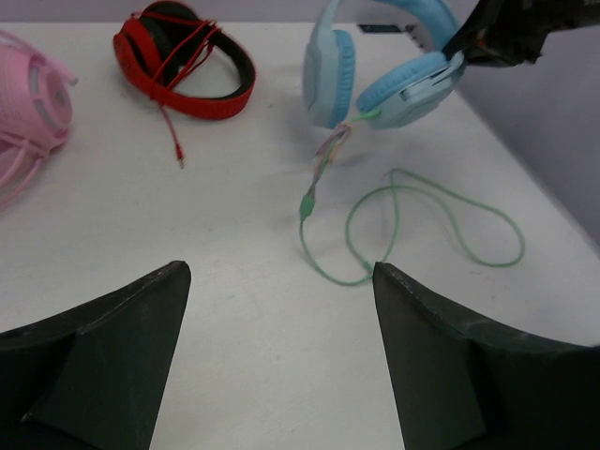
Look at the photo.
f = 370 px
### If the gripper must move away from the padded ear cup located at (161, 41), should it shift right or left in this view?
Right.

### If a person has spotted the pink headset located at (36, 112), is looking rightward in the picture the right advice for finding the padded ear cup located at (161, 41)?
Yes.

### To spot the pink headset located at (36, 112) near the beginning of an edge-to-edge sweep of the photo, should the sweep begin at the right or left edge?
Left.

